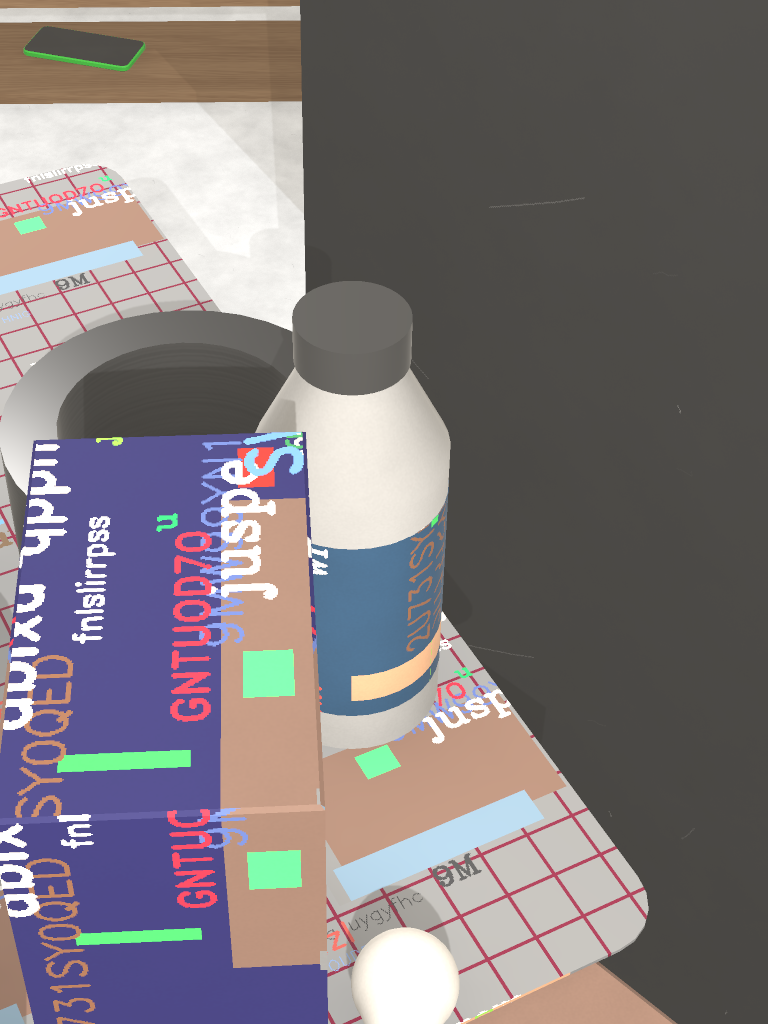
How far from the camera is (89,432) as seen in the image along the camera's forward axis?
1.888ft

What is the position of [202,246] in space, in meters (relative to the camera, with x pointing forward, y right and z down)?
(2.148, -0.221, -0.324)

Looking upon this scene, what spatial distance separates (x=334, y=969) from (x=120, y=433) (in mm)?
208

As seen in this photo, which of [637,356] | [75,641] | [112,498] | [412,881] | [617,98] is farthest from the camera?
[637,356]

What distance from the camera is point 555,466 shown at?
937 millimetres

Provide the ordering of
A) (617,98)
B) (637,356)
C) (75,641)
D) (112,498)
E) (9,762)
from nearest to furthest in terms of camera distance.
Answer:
(9,762) → (75,641) → (112,498) → (617,98) → (637,356)

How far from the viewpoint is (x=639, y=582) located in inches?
36.83

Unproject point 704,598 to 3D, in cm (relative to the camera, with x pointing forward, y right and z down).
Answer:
(90.4, 16.4, 4.4)

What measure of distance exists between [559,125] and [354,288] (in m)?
0.392

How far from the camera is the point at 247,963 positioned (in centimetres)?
33.4

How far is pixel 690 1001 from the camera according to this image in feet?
3.643

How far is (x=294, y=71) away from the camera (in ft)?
7.948

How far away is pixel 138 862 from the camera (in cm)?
31.0

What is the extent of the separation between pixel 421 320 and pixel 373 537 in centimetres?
51.4

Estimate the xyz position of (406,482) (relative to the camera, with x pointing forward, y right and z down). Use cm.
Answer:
(45.0, 0.6, -0.8)

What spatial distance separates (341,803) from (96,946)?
17.8 cm

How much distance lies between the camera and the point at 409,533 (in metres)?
0.461

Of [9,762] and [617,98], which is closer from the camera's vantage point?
[9,762]

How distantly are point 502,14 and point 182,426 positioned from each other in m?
0.307

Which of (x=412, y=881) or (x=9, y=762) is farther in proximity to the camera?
(x=412, y=881)

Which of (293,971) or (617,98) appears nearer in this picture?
(293,971)

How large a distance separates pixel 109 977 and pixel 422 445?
17.0 cm

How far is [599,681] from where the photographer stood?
1007mm
